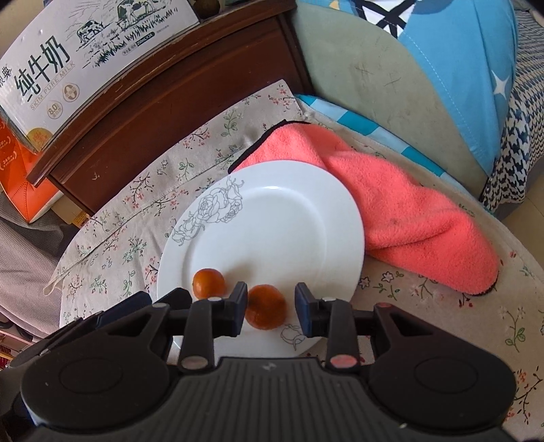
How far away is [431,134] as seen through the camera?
204 millimetres

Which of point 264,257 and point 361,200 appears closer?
point 361,200

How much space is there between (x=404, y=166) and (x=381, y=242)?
0.113 meters

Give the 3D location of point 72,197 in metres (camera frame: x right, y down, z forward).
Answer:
(-0.338, -0.054, 0.339)

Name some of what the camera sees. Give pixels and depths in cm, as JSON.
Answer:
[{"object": "coral towel", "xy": [401, 210], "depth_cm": 17.7}]

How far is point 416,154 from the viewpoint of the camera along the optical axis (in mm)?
235

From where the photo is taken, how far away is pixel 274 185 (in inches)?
9.74

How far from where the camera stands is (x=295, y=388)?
0.159 feet

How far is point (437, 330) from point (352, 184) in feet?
0.532

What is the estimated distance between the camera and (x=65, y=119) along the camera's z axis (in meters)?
0.278

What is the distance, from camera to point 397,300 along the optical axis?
0.530ft

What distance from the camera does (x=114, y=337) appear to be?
59mm

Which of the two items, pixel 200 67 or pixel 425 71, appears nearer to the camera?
pixel 425 71

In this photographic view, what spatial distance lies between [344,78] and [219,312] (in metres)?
0.331

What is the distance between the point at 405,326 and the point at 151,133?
38.1 cm

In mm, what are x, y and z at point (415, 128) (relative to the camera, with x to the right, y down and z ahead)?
(158, -108, 223)

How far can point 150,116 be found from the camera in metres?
0.311

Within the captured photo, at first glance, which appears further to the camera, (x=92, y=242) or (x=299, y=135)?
(x=92, y=242)
